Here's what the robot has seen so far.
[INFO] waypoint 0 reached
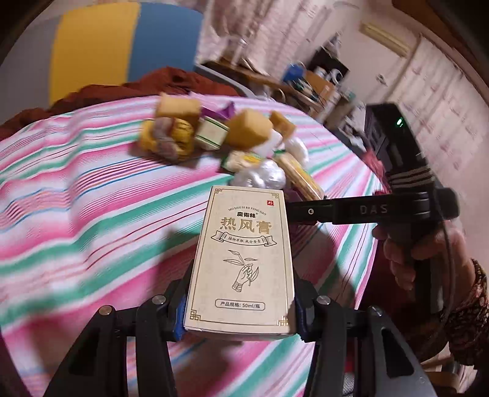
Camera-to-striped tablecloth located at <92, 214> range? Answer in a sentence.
The camera is 14.1 centimeters from the striped tablecloth located at <92, 214>.
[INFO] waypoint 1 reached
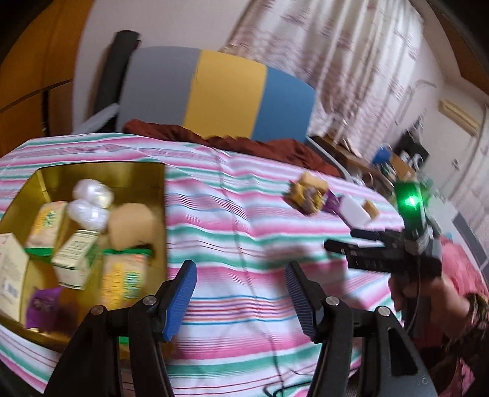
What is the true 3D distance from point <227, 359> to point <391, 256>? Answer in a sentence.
It's about 18.5 centimeters.
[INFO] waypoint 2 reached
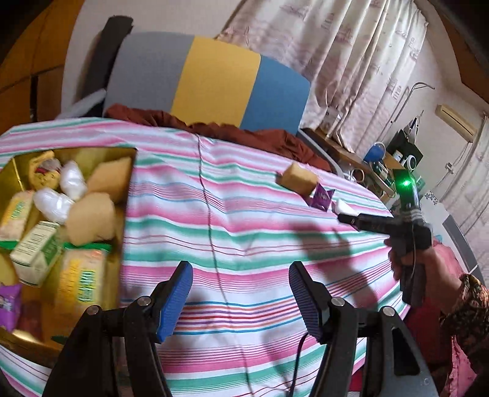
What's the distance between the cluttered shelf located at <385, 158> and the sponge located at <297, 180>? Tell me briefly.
Straight line: 217.6 centimeters.
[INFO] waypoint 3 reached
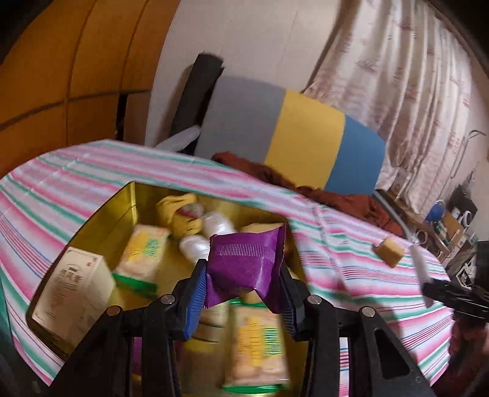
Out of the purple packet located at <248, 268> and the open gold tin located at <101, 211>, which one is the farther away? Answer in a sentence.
That would be the open gold tin.
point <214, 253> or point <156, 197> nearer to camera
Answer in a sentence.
Point <214, 253> sits closer.
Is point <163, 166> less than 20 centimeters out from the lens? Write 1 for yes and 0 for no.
0
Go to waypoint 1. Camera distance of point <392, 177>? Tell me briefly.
Roughly 139.7 centimeters.
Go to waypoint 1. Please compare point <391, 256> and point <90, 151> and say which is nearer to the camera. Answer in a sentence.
Point <391, 256> is in front.
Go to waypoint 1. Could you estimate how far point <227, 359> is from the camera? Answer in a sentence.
It's about 13.9 centimeters away.
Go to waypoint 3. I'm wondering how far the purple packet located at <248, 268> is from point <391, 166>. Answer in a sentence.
The distance is about 151.0 centimeters.
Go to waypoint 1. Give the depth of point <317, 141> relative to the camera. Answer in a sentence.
Its depth is about 118.7 centimeters.
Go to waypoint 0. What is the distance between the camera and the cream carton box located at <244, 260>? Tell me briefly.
Somewhere near 9.3 centimeters.
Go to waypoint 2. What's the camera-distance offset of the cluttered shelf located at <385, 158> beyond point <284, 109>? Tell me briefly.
76.9 centimeters farther.
